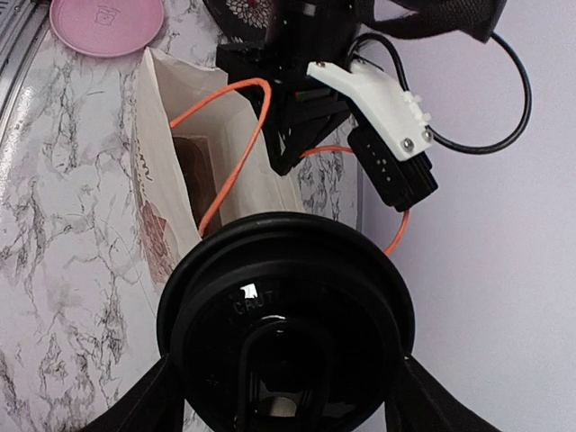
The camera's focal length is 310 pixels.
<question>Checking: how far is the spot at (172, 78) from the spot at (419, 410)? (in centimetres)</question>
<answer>25.2 cm</answer>
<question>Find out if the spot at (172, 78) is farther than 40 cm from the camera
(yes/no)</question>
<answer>no</answer>
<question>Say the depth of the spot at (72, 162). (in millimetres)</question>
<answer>365 mm</answer>
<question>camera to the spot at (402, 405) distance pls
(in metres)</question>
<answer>0.080 m</answer>
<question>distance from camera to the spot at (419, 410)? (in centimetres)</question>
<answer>6.9 cm</answer>
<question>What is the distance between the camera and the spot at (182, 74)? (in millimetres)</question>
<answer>217 mm</answer>
